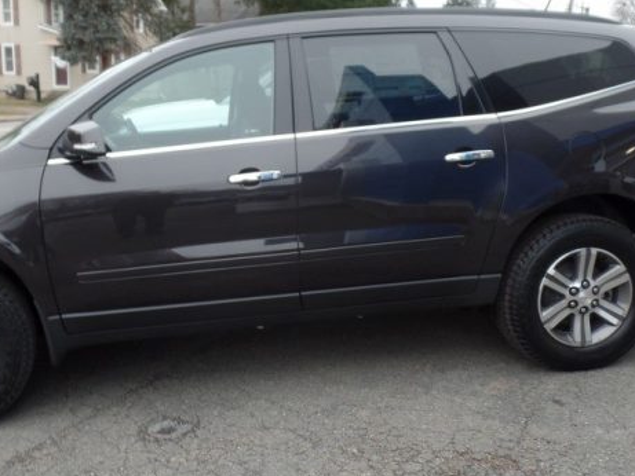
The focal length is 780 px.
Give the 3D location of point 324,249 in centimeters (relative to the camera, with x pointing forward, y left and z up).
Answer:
(381, -3, -6)

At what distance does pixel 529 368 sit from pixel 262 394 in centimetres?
146

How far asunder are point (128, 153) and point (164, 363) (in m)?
1.31

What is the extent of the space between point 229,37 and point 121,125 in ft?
2.30

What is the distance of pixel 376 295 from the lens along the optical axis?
3.99 m

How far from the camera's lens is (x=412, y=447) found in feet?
11.1

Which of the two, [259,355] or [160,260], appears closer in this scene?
[160,260]

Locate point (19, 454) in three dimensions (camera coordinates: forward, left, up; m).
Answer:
(3.29, 1.29, -0.94)

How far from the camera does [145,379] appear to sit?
4084 mm

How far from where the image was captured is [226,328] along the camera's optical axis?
382cm

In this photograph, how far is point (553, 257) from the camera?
13.4ft

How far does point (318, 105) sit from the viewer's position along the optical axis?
12.5 ft

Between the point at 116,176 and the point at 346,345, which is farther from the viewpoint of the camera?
the point at 346,345

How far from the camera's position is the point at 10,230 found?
134 inches

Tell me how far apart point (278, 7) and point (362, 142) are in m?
25.1

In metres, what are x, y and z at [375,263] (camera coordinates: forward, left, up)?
(3.91, -0.28, -0.13)

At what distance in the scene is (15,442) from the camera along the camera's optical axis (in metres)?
3.39

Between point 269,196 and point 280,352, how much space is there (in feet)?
3.81

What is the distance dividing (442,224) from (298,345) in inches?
46.6

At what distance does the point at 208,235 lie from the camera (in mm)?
3644

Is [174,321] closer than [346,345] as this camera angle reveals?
Yes
